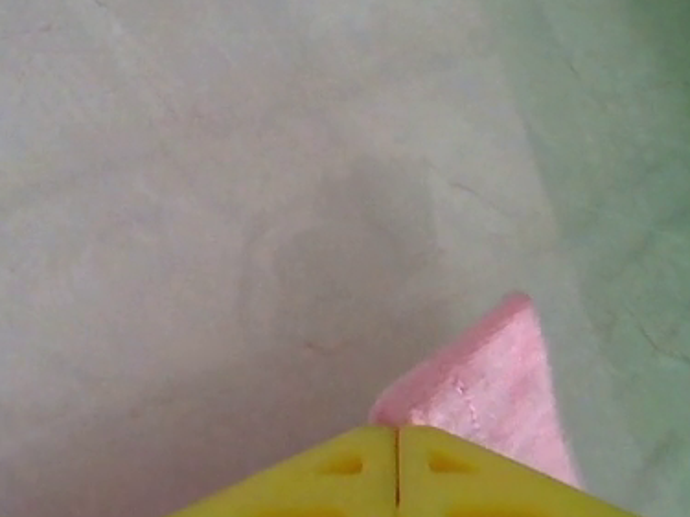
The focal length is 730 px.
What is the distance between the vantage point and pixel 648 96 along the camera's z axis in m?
0.179

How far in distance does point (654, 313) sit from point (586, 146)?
0.047m

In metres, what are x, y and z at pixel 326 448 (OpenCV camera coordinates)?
(-0.002, 0.022, 0.085)

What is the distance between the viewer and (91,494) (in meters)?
0.192

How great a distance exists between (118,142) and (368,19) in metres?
0.071

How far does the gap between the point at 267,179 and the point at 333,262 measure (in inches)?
1.06

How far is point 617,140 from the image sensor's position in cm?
18.0

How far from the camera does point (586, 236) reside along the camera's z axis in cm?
18.2

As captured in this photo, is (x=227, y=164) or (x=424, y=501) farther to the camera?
(x=227, y=164)

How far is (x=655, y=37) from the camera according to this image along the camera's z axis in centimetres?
17.8

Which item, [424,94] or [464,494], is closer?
[464,494]

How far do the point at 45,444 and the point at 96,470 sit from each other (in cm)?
1.5

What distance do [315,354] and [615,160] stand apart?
0.300 ft

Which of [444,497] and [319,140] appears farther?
[319,140]

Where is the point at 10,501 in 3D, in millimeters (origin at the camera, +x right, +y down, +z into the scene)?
(-85, 61, 193)

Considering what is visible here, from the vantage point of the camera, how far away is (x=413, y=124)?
7.17 inches

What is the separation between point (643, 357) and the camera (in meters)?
0.184

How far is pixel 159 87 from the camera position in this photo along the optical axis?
184mm

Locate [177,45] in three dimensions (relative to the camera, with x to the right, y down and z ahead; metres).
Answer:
(-0.043, -0.055, 0.183)

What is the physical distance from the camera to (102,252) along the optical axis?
188 millimetres

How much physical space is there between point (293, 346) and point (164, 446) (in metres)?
0.041
